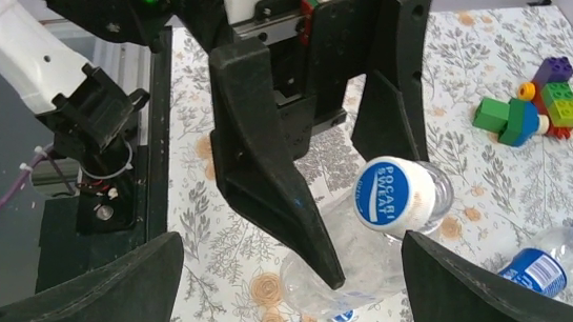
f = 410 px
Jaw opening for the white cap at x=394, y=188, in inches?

Something like 1.3 inches.

